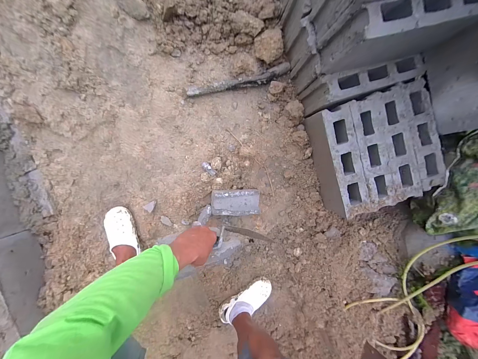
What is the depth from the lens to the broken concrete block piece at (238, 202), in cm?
82.6
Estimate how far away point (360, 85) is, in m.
0.71
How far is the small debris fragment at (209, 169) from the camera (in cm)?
81.1
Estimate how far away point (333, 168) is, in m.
0.76
